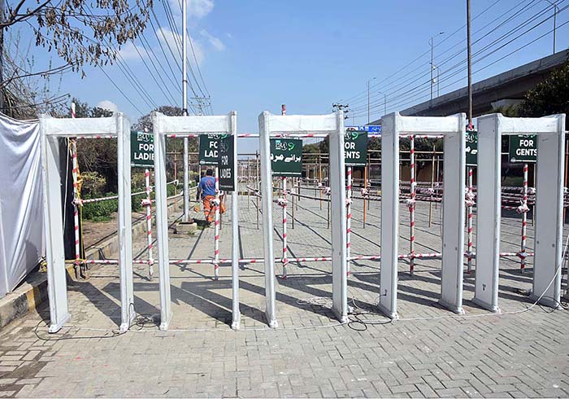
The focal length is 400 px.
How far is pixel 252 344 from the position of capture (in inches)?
183

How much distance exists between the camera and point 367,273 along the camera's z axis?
7898 millimetres

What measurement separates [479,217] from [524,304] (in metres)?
1.50

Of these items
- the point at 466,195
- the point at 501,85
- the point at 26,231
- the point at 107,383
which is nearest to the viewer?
the point at 107,383

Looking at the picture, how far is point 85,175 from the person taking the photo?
607 inches

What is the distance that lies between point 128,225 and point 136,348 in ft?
5.04

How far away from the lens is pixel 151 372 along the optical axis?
4.00 meters

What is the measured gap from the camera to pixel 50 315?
507 cm

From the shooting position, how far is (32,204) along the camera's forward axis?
6.38 m

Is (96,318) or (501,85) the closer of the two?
(96,318)

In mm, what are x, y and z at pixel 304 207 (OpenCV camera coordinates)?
(1142, 443, 22828)

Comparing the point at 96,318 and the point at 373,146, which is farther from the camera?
the point at 373,146

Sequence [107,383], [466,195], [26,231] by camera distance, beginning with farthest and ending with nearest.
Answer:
[466,195]
[26,231]
[107,383]

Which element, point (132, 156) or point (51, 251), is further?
point (132, 156)

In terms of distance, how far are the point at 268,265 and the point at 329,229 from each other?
879cm

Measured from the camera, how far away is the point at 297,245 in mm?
10852

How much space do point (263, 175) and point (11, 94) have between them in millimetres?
6766

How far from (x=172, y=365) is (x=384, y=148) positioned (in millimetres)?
3809

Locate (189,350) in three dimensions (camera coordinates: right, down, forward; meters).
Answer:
(-1.07, 1.70, 4.49)

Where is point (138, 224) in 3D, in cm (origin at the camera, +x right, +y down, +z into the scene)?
(-458, 78, 1250)

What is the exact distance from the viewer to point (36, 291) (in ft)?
19.0

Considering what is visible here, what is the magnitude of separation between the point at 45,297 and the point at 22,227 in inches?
43.8

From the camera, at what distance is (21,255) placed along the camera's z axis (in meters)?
5.94
